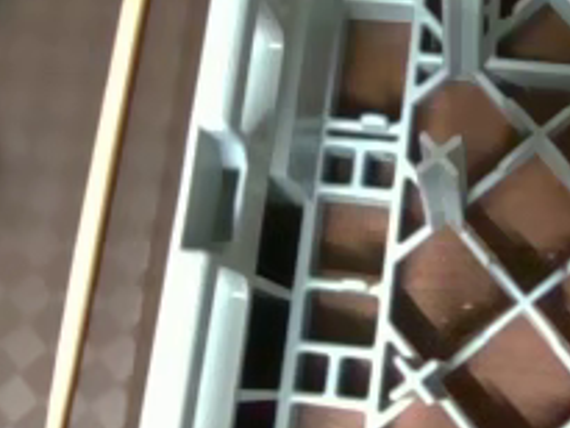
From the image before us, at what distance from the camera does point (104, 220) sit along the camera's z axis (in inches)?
12.50

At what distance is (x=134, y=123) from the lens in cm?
32.3

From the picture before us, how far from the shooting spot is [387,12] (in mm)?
308

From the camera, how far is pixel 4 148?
0.333 metres

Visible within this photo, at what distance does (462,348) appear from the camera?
282mm

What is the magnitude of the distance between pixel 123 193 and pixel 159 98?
0.035 metres

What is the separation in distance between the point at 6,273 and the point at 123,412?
6.4 cm

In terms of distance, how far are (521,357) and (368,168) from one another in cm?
7.9

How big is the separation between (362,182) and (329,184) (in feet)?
0.036

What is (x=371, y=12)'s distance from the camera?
1.015 ft

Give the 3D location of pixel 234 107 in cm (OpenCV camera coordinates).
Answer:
(-1.1, -2.6, 22.1)

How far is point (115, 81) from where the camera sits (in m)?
0.324

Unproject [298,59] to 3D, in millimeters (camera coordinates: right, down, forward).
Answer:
(5, -46, 269)

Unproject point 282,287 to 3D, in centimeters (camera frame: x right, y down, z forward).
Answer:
(0.0, 2.3, 28.4)

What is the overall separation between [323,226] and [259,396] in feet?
0.193

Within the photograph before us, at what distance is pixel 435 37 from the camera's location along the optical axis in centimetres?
30.3

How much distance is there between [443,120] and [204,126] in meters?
0.112

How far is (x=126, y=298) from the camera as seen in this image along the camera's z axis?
1.023 feet
